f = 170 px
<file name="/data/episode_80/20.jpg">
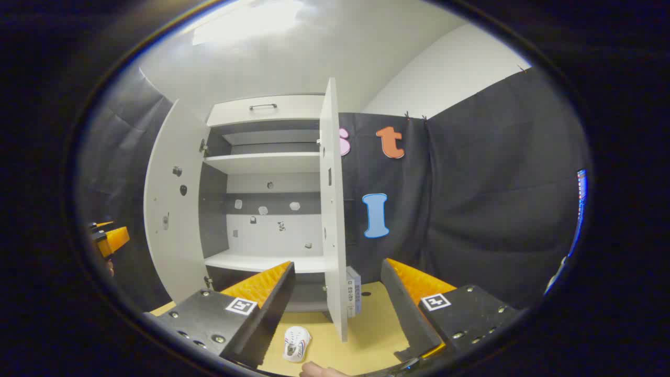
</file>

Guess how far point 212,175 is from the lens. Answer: 675 millimeters
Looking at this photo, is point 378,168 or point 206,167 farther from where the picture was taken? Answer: point 378,168
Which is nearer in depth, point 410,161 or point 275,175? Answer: point 275,175
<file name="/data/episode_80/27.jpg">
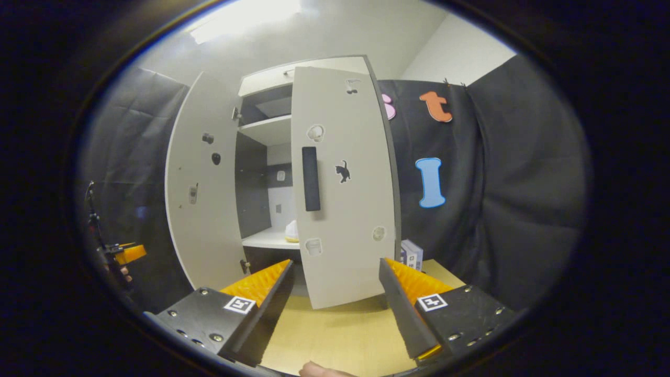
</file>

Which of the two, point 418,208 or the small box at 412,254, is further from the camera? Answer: point 418,208
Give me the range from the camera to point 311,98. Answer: 376 millimeters
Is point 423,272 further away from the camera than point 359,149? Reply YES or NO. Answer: YES
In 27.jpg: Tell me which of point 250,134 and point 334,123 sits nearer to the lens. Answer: point 334,123
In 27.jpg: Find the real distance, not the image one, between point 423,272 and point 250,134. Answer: 1161 millimeters
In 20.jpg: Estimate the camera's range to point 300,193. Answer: 869 millimeters
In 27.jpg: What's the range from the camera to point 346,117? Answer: 411 millimeters
